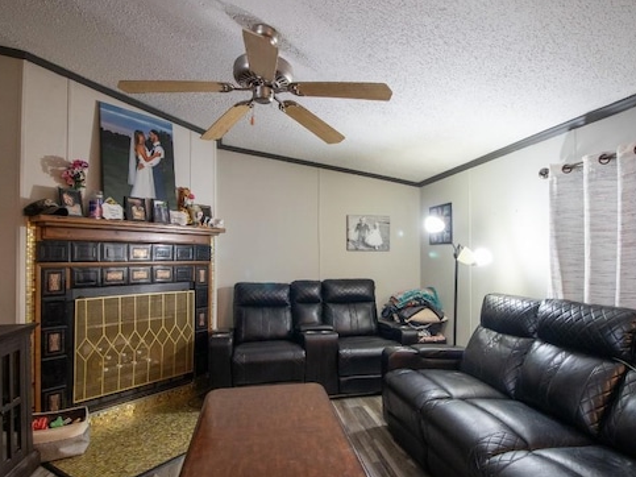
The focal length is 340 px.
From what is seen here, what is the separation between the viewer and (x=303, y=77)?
2.27m

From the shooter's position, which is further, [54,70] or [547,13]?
[54,70]

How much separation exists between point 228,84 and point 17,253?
1.85m

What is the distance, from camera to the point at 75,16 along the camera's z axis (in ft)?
6.46

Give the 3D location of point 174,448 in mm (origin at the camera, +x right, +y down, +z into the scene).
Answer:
(-967, 1437, 2338)

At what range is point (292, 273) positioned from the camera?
13.5 ft

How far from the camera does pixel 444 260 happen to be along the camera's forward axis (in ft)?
13.1

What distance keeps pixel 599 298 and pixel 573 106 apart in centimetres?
134

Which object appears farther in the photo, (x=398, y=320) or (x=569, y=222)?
(x=398, y=320)

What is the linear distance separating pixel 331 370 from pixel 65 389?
204 centimetres

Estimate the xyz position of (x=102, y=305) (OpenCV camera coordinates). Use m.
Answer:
(-1.65, 0.52, 2.70)

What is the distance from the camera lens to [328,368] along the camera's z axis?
3137mm

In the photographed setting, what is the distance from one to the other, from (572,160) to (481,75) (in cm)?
112

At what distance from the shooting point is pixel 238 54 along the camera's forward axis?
7.11 feet

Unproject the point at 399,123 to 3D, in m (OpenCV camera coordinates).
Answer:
(0.71, -0.98, 2.85)

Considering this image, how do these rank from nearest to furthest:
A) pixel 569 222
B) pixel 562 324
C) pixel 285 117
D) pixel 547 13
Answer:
pixel 547 13
pixel 562 324
pixel 569 222
pixel 285 117

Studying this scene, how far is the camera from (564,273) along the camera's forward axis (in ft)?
7.88

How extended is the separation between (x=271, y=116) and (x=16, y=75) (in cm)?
170

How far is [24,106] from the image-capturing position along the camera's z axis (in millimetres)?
2382

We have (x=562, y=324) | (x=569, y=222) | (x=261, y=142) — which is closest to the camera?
(x=562, y=324)

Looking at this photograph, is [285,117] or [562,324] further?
[285,117]

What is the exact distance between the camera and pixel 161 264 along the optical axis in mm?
3041

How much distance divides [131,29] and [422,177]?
3414 mm
